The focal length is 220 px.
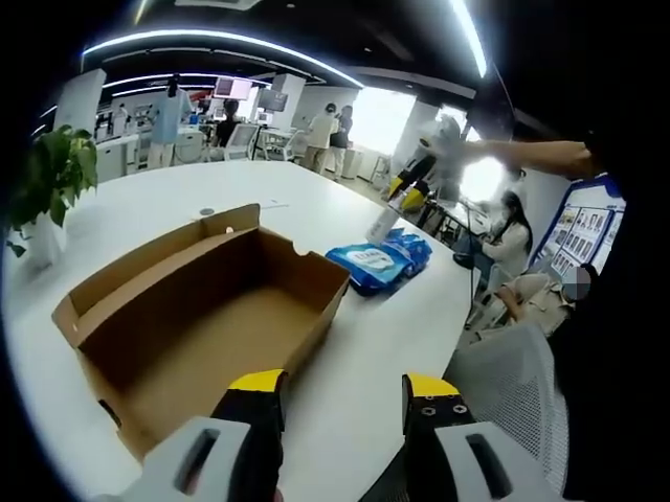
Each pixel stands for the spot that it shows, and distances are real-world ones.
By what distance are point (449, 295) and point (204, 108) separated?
21.256ft

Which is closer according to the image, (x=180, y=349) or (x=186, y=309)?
(x=180, y=349)

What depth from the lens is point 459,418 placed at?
0.060m

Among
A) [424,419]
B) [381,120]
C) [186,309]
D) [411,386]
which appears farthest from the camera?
[381,120]

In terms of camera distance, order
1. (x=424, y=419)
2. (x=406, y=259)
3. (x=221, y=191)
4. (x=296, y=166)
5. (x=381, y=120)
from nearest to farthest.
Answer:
(x=424, y=419)
(x=406, y=259)
(x=221, y=191)
(x=296, y=166)
(x=381, y=120)

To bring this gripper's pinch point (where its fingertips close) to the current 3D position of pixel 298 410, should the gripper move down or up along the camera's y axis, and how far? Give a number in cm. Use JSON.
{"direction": "down", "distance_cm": 9.9}

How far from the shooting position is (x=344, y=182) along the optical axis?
3.847m

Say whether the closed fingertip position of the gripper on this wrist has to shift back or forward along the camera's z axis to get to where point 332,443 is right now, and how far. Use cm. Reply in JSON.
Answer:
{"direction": "forward", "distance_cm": 5.3}

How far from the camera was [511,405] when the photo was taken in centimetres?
17.3

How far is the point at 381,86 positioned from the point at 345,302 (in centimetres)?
522.4

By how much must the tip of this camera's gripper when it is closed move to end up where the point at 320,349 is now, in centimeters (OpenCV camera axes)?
(-2.8, 5.2, 15.1)

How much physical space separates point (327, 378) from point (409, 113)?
4.971 meters

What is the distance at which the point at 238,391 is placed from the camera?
70 mm

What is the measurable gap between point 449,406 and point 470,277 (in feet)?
2.200

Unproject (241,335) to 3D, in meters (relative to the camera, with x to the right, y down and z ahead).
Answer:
(-0.128, 0.079, 0.246)

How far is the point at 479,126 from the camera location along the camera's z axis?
636mm

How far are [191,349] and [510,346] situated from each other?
0.438 metres

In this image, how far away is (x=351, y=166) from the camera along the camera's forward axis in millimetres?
3942

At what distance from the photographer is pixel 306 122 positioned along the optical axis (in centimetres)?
440.9

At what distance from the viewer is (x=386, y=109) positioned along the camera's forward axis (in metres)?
3.744

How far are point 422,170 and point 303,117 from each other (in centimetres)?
553.9

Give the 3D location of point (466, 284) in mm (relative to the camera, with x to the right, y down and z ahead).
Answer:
(358, 40, 575)

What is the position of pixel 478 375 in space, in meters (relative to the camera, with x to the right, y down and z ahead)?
(0.208, 0.161, 0.265)

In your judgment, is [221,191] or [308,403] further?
[221,191]

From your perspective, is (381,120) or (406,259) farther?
(381,120)

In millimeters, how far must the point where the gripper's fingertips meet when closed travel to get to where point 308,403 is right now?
133

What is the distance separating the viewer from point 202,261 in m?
0.219
